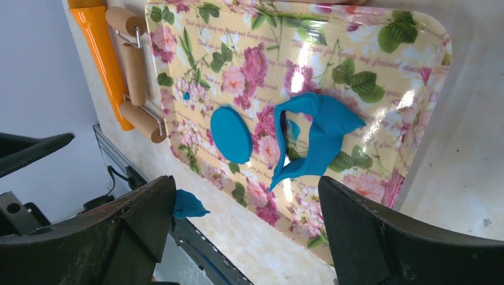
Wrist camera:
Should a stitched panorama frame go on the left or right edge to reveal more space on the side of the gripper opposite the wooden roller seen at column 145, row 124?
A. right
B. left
A
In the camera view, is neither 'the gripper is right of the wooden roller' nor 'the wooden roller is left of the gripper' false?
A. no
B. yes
B
